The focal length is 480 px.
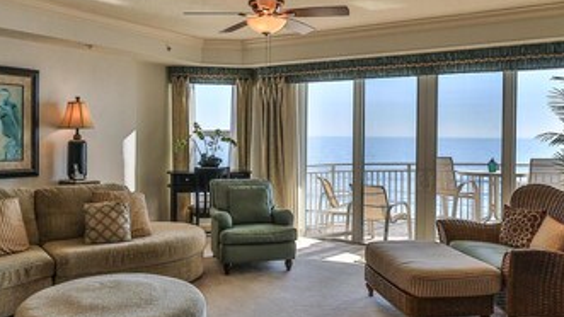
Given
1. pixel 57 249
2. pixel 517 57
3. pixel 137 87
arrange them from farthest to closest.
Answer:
pixel 137 87, pixel 517 57, pixel 57 249

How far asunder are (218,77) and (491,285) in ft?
13.9

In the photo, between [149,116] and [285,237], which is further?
[149,116]

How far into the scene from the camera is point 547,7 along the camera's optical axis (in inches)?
174

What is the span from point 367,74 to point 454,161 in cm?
139

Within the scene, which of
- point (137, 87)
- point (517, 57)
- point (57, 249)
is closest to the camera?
point (57, 249)

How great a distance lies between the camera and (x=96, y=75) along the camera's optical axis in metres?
5.32

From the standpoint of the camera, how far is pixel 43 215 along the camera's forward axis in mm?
4226

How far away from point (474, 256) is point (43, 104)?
13.9 feet

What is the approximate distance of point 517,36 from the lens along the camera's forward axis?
4644mm

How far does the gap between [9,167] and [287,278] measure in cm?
285

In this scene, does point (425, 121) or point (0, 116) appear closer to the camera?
point (0, 116)

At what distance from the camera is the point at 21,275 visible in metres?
3.51

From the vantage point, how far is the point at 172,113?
6241 mm

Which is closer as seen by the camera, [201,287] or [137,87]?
[201,287]

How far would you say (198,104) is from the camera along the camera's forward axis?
254 inches

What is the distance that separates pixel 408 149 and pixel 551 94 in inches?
62.1

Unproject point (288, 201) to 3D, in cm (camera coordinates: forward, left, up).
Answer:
(637, -8, -55)

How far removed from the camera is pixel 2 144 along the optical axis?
177 inches

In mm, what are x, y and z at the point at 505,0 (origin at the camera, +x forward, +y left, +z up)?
(4283, -1979, 1410)

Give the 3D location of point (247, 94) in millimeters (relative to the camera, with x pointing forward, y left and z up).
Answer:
(6491, 468, 877)

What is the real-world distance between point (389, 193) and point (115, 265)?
3.38 metres

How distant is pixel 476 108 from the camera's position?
17.2ft
